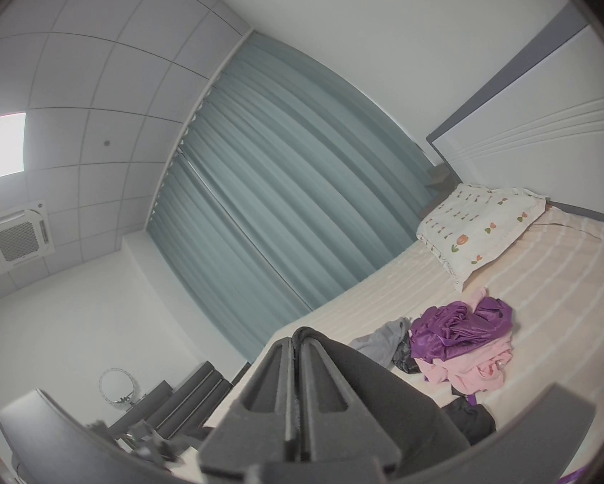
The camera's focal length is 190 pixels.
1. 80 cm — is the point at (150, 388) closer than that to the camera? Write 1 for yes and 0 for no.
0
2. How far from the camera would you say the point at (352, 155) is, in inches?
Close to 55.0 in.
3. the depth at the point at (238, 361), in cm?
Depth: 248.4 cm.
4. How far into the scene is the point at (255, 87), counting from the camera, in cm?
146.0 cm or so.
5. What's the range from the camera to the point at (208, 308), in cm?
It's about 249.2 cm away.
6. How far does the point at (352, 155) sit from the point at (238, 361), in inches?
Estimated: 121.2 in.
